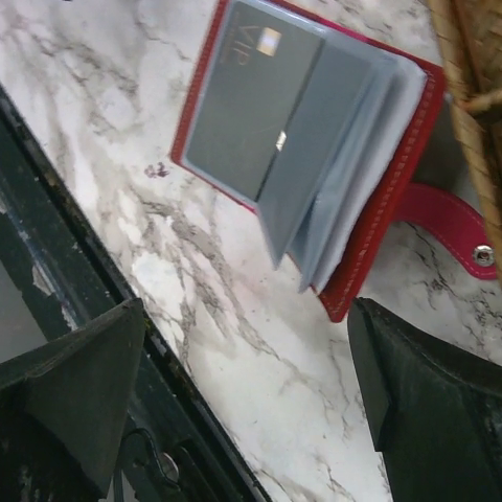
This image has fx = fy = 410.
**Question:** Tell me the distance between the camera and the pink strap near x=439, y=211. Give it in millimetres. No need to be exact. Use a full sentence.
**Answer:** The photo places the pink strap near x=439, y=211 at a depth of 173 mm.

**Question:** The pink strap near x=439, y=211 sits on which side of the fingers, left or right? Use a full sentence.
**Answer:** In this image, the pink strap near x=439, y=211 sits on the gripper's right.

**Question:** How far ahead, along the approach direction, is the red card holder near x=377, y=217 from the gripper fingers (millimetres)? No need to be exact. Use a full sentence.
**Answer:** For the fingertips to be even with the red card holder, the arm must advance 24 mm.

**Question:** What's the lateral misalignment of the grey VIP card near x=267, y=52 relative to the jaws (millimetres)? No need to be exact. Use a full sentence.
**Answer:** I need to move sideways to line up with the grey VIP card near x=267, y=52, and the move is 8 mm to the right.

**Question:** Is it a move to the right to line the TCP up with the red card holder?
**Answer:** yes

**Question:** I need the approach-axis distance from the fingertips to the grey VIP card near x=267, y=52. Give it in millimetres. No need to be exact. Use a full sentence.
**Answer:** The along-axis distance from the fingertips to the grey VIP card near x=267, y=52 works out to 120 mm.

